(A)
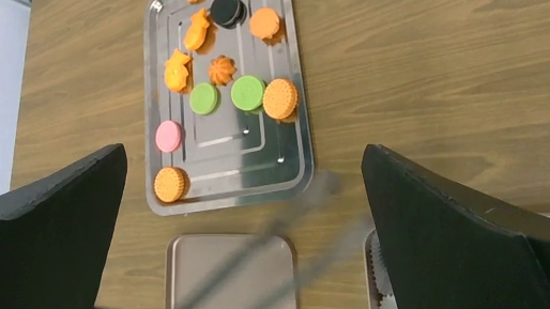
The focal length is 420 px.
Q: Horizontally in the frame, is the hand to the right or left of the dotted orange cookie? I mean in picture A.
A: right
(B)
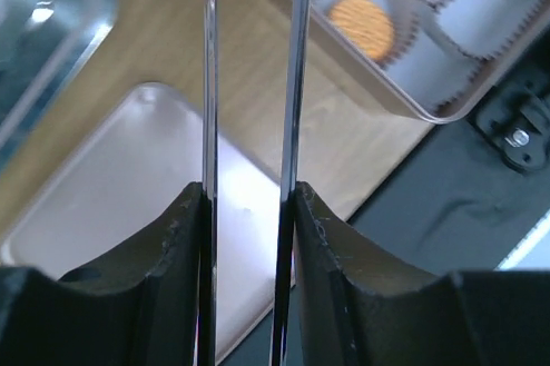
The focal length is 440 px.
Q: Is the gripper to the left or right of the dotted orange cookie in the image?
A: left
